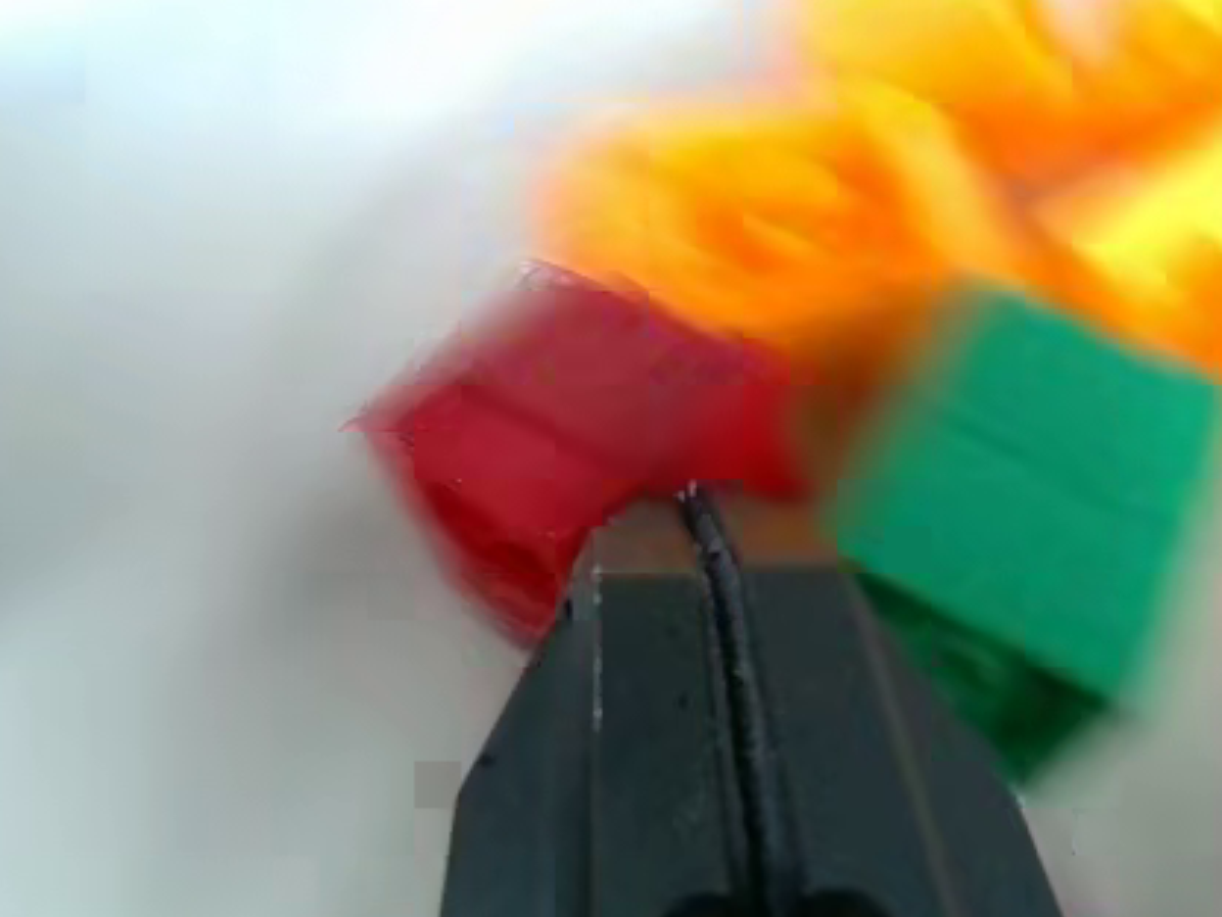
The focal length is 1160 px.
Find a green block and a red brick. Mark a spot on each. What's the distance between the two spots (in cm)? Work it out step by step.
Green block: at (1032, 506), depth ≈ 10.3 cm
Red brick: at (562, 433), depth ≈ 10.1 cm
Gap in the image plane ≈ 4.2 cm
Depth gap = 10.3 - 10.1 = 0.2 cm
Straight-line distance = √(gap in the image plane² + depth gap²) = √(4.2² + 0.2²) = 4.2 cm
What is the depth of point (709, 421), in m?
0.10
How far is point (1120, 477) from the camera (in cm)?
10.5
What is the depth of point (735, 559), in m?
0.07
